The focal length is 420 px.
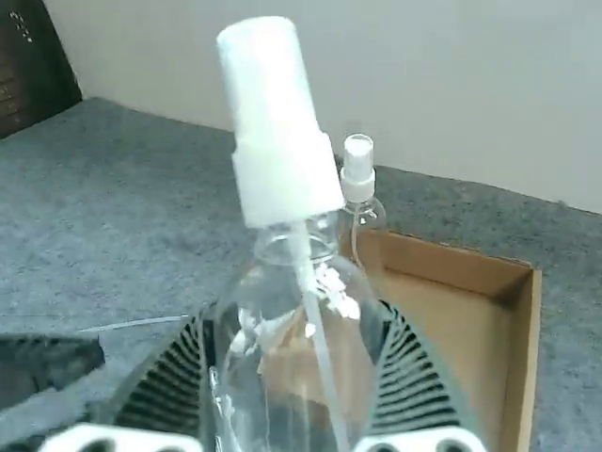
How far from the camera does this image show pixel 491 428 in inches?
10.37

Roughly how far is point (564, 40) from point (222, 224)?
335 millimetres

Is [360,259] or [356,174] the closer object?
[356,174]

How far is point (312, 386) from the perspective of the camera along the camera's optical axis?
0.100 metres

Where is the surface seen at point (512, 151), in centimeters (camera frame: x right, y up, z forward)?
(19.3, 7.3, 41.2)

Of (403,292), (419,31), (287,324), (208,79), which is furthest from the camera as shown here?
(208,79)

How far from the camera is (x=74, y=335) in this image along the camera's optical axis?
0.333 metres

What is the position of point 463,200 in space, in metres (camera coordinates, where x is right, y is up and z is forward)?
(0.153, 0.027, 0.432)

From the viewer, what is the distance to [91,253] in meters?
0.402

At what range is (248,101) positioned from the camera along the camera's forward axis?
10.0 centimetres

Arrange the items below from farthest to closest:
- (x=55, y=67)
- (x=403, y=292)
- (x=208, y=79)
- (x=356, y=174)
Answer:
1. (x=55, y=67)
2. (x=208, y=79)
3. (x=403, y=292)
4. (x=356, y=174)

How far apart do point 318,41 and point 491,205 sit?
241mm

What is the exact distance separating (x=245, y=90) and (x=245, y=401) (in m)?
0.074

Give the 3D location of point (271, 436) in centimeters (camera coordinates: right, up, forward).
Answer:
(-1.0, -5.2, 10.5)

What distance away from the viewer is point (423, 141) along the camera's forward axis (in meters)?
0.449

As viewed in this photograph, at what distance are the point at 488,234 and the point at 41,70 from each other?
0.638 meters

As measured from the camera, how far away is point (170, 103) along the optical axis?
59.9 cm

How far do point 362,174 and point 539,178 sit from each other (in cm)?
24.9

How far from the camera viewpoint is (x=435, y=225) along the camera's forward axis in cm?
40.6

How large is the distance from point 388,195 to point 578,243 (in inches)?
6.94

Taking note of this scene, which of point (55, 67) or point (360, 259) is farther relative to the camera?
point (55, 67)

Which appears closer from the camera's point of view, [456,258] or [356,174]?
[356,174]

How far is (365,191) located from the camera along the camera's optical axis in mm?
267
